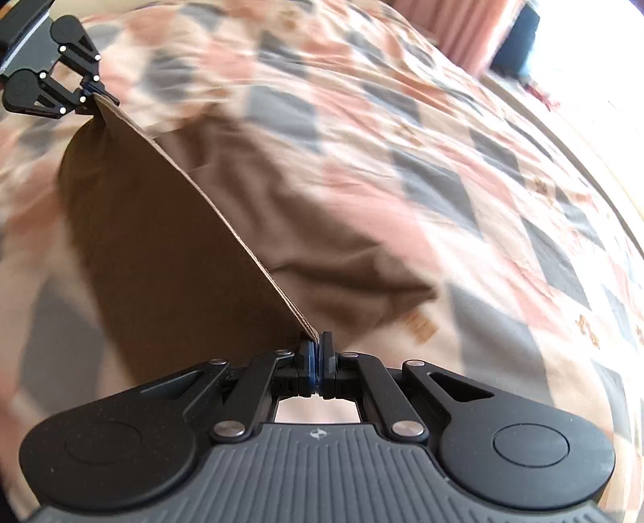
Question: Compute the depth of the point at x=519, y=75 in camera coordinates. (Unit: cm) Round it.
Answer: 129 centimeters

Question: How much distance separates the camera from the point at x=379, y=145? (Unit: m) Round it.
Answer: 0.47 meters

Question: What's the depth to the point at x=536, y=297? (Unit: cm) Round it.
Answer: 37 centimeters

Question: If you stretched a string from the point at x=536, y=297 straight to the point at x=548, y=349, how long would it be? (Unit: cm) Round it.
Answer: 9 centimeters

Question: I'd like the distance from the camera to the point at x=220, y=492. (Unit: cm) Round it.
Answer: 4 centimeters

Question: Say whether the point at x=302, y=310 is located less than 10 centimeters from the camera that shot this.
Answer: No

